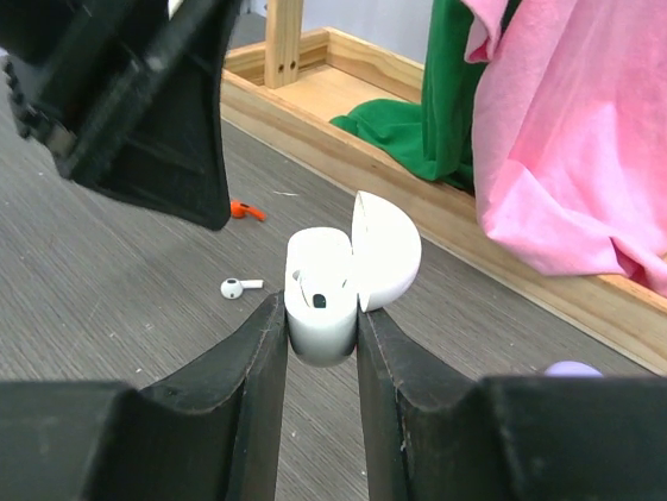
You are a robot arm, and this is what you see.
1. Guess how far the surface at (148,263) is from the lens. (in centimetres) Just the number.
35.2
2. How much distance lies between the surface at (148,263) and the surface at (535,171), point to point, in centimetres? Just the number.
30.3
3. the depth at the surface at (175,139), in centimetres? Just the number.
19.0
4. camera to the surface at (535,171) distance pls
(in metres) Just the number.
0.356
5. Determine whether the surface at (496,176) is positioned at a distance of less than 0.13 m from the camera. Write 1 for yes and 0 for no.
0
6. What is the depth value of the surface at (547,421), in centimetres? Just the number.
3.2
